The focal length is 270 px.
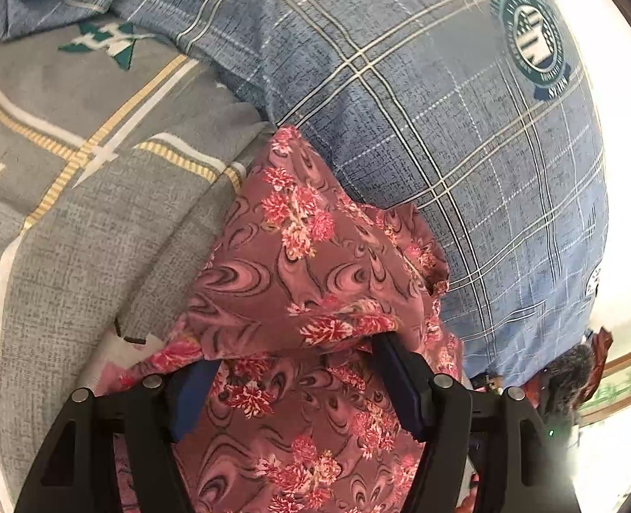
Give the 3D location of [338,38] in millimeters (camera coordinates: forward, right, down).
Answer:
(164, 21, -174)

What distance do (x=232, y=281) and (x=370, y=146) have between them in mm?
190

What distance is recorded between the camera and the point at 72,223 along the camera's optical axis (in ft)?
0.23

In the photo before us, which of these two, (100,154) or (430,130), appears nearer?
(100,154)

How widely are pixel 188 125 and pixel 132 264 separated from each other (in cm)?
8.1

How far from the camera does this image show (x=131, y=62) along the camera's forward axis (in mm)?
109

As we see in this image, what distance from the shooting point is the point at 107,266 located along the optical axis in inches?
3.17

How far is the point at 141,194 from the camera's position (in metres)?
0.10

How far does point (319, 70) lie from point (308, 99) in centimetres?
2.9

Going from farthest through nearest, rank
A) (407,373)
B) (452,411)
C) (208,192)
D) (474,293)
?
(474,293) > (208,192) > (407,373) > (452,411)

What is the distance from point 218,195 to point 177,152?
32mm

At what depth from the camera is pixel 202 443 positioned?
0.08 metres

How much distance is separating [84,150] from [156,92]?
0.06 metres

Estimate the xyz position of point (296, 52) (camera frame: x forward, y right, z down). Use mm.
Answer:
(175, -13, -166)

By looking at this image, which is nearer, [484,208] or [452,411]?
[452,411]

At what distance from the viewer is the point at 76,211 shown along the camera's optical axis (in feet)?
0.24

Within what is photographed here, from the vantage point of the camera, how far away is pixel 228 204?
13.7 centimetres

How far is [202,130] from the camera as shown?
128mm

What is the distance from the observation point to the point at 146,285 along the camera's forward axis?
0.316ft

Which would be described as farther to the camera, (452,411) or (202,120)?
(202,120)

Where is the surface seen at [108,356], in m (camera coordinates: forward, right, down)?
(0.078, -0.080, 0.039)

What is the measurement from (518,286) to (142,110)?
48.6cm

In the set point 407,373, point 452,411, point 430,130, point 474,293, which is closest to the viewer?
point 452,411
